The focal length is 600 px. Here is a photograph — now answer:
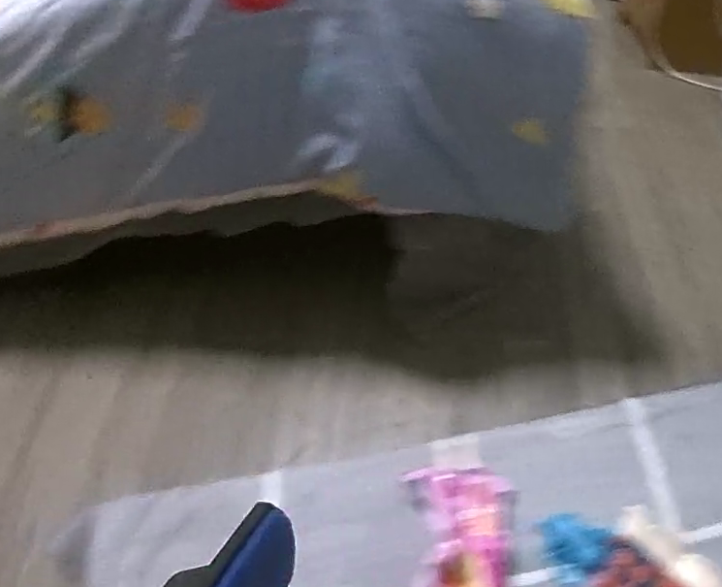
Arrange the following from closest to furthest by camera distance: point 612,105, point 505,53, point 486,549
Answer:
point 486,549, point 505,53, point 612,105

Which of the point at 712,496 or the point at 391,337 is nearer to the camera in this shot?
the point at 712,496

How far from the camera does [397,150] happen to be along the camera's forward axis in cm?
59.7

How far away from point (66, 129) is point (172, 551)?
0.581 m

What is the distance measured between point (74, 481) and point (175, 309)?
1.011 feet

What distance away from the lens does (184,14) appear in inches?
23.79

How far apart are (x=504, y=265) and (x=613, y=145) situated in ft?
1.586

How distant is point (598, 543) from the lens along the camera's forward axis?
0.273 meters

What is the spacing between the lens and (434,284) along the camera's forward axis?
765mm

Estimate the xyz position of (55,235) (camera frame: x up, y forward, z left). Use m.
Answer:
(0.092, 0.809, 0.464)

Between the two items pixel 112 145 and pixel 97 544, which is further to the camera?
pixel 112 145

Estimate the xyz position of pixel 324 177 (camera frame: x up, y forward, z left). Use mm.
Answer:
(126, 647, 43)

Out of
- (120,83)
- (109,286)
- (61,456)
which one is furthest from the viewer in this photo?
(109,286)

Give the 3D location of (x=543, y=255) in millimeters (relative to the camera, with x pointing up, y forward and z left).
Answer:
(57, 848, -265)

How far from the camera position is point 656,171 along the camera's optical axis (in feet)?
3.224

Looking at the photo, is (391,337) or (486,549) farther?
(391,337)

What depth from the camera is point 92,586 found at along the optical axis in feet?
1.120

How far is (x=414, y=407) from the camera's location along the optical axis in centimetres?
68.8

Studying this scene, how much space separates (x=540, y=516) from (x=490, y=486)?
0.035 meters

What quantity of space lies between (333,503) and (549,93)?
0.437m

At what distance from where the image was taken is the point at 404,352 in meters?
0.754

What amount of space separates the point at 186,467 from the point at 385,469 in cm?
39.7

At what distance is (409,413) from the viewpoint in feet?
2.243
